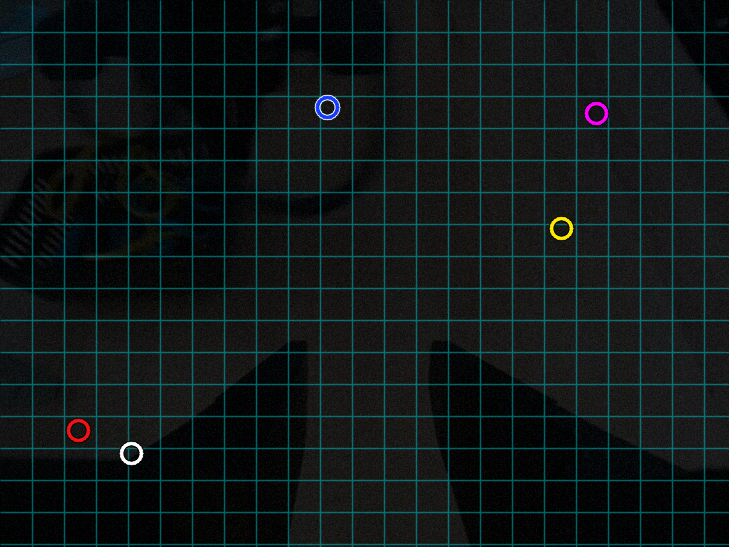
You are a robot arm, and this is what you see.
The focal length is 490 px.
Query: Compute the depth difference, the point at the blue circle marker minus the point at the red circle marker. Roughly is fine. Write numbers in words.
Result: Twelve centimetres
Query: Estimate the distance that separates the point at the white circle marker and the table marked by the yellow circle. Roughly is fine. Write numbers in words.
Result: Thirty-one centimetres
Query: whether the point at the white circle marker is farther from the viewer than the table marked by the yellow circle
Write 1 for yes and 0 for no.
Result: 0
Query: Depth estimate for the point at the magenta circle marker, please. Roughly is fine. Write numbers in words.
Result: Thirty-nine centimetres
